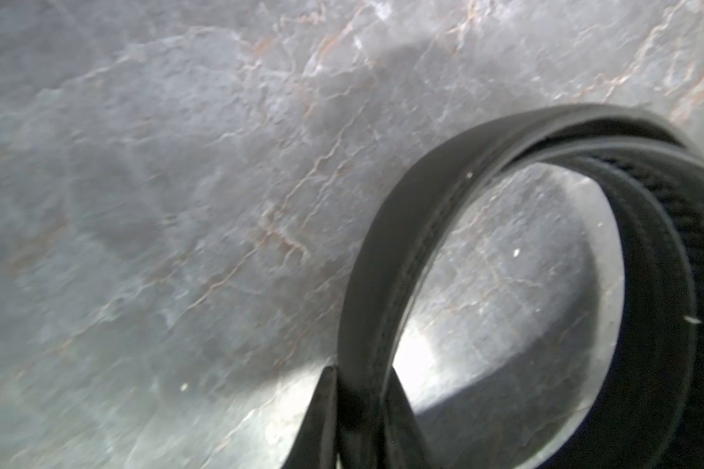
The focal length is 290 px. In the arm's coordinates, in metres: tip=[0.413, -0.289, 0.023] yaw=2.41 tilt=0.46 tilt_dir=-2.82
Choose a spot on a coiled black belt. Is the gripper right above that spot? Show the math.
Coiled black belt: at (685, 405)
Where the gripper would land: (357, 376)
Error right in the image ≈ 0.150 m
Error up in the image ≈ -0.034 m
Image right, in the arm's axes = (cos(yaw), sin(yaw)) = (cos(2.41), sin(2.41)) = (-0.744, 0.668)
Image up, in the arm's axes = (-sin(yaw), cos(yaw)) = (-0.668, -0.744)
Move = error right × image right + error up × image up = 0.150 × (-0.744, 0.668) + (-0.034) × (-0.668, -0.744) = (-0.089, 0.125) m
Goal = tip + move = (0.413, -0.289) + (-0.089, 0.125) = (0.324, -0.164) m
Length of the move = √((-0.089)² + 0.125²) = 0.153 m
Lined up (within 0.02 m)? 0.153 ≥ 0.02, so no
